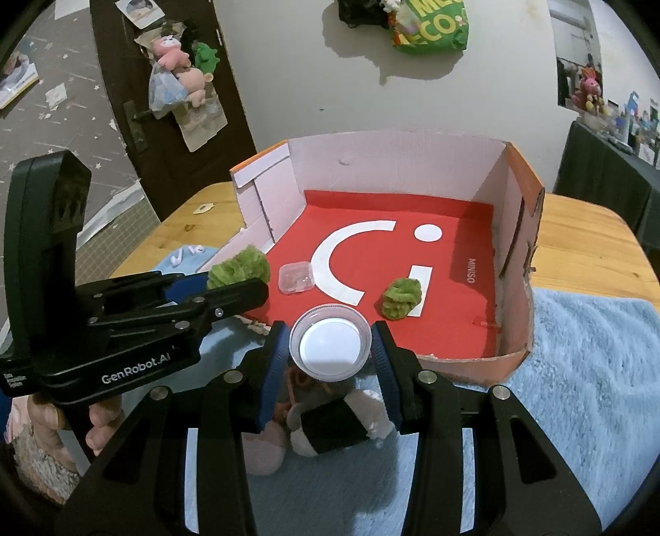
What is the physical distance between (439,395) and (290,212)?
315 mm

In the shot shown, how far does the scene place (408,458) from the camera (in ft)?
0.40

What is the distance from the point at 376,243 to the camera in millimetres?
283

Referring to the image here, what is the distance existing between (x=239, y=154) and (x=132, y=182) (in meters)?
0.75

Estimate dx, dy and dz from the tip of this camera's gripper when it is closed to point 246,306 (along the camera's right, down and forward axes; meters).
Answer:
(-0.049, -0.011, 0.014)

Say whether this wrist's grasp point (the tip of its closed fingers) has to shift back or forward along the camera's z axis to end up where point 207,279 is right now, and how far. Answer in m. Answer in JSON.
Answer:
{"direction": "forward", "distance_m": 0.029}

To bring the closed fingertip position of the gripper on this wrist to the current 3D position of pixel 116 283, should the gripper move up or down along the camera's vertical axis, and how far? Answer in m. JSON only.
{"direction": "up", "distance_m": 0.023}

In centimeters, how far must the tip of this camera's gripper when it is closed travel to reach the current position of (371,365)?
7.1

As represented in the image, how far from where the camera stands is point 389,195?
0.31 meters

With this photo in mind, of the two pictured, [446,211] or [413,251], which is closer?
[413,251]

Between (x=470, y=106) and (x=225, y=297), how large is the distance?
49.43 inches

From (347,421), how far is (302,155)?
30.7cm

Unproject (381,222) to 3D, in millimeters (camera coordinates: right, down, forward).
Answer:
(66, -52, 311)

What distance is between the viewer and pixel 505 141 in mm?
194

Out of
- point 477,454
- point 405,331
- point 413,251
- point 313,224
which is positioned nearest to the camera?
point 477,454

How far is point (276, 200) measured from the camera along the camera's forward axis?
1.036 ft

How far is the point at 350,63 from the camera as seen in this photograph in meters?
0.95

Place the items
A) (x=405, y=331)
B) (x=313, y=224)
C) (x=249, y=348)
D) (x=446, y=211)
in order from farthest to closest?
1. (x=313, y=224)
2. (x=446, y=211)
3. (x=249, y=348)
4. (x=405, y=331)

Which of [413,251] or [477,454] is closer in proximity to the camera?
[477,454]

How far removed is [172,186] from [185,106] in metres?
0.42

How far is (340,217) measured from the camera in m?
0.33

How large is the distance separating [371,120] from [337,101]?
0.20 metres

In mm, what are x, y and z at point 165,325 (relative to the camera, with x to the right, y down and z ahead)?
(-70, 26, 91)

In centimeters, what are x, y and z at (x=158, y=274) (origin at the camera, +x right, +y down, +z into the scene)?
(-12.7, 0.8, 15.9)

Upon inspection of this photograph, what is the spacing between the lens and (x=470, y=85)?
79.4cm

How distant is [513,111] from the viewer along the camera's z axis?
77.1 centimetres

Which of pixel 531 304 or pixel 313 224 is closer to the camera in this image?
pixel 531 304
